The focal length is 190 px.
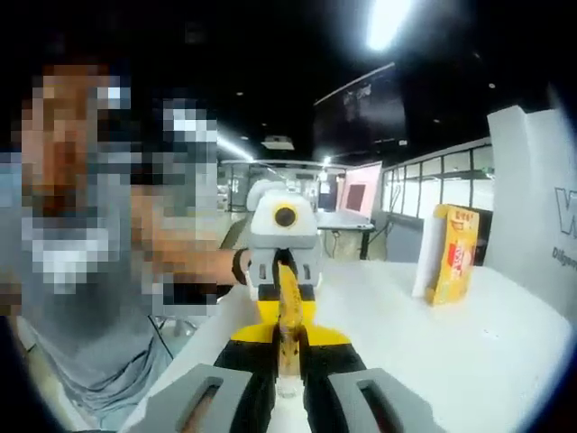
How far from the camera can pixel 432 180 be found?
10.733 feet

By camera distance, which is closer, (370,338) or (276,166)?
(370,338)

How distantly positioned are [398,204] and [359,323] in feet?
16.436

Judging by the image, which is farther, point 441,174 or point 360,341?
point 441,174

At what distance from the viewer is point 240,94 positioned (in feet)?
7.106

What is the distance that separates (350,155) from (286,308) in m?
0.778

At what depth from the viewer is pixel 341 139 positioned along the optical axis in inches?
29.62

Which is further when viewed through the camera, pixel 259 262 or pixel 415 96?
pixel 415 96

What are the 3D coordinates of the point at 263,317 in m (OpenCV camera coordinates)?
(-0.025, 0.077, 0.157)

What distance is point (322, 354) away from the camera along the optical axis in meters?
0.071

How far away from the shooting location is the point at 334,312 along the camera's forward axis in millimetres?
342

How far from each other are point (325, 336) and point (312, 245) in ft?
0.525

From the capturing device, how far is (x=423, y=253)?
380 millimetres

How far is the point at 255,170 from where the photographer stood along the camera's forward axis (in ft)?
14.906

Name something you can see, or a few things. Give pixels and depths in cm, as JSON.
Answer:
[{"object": "coffee pouch", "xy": [288, 311], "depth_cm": 9.4}]

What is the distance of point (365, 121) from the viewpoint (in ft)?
1.982

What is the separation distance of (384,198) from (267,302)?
17.652 ft

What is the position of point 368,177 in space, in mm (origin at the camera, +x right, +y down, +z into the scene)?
(312, -226, 707)
